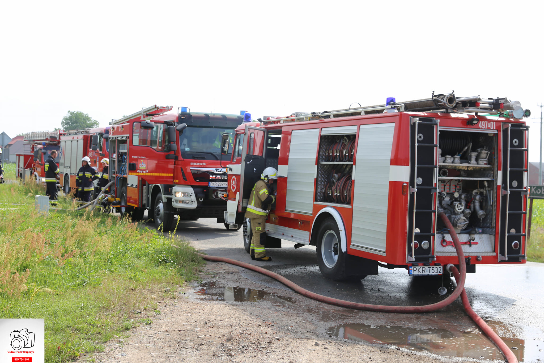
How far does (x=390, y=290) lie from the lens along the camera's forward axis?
7617 mm

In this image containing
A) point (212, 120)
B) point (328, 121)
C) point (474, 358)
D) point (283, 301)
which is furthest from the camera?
point (212, 120)

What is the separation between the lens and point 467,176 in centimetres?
740

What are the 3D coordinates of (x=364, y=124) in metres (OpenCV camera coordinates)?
(1.32, -0.81, 7.20)

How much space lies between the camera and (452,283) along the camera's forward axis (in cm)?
825

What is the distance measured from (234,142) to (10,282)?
5980mm

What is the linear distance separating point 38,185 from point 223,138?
14.7 m

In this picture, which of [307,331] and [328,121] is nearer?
[307,331]

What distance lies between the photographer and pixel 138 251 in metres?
8.71

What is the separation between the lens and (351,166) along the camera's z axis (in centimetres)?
793

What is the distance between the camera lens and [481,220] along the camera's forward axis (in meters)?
7.32

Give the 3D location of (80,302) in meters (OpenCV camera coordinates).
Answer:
(-2.15, 1.35, 5.69)

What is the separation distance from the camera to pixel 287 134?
9273 millimetres

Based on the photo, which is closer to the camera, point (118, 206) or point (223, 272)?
point (223, 272)

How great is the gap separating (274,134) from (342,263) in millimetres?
3760

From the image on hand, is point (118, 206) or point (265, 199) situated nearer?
point (265, 199)

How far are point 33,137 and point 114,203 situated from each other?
758 inches

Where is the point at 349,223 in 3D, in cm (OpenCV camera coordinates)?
(112, 61, 732)

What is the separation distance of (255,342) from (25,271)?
3663mm

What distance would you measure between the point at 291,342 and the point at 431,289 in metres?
3.53

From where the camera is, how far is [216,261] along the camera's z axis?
9297mm

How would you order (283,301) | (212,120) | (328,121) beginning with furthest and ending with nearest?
1. (212,120)
2. (328,121)
3. (283,301)

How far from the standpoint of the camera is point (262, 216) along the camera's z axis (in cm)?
950
